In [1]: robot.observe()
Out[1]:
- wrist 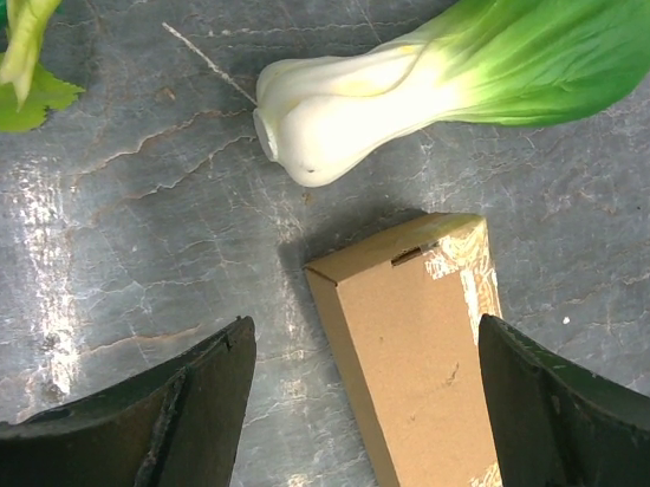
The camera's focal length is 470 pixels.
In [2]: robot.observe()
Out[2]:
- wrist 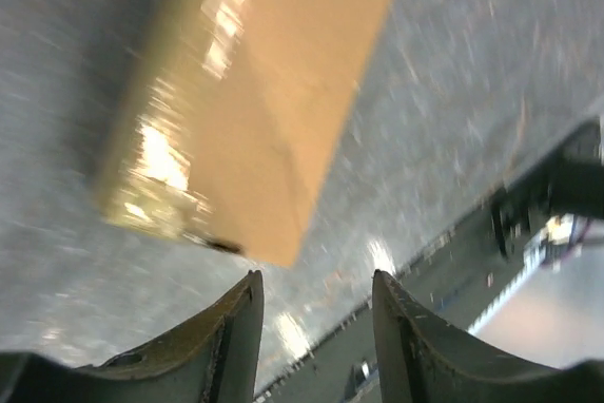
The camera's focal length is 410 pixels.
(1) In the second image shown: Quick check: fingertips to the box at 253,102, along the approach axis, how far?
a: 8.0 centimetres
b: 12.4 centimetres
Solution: a: 8.0 centimetres
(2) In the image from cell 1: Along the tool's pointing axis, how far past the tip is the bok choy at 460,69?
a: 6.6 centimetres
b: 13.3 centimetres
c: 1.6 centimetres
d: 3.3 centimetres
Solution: b: 13.3 centimetres
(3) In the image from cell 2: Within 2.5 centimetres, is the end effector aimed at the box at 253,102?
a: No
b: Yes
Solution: a: No
